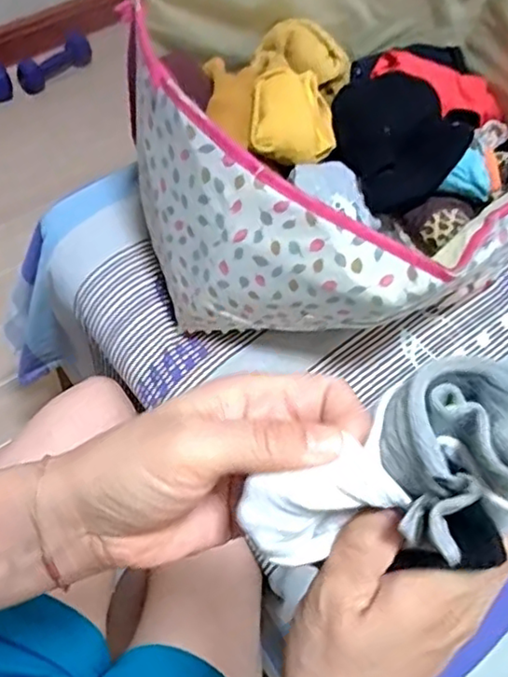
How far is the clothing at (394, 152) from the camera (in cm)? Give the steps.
Opposite edges: (339, 92), (437, 189)
True span ~ 13.0 cm
Span in the image = sqrt((437 - 339)**2 + (189 - 92)**2) = 138 px
Focal length ~ 620 px
Distance from the camera = focal length * true span / span in the image = 620 * 13.0 / 138 = 58.4 cm
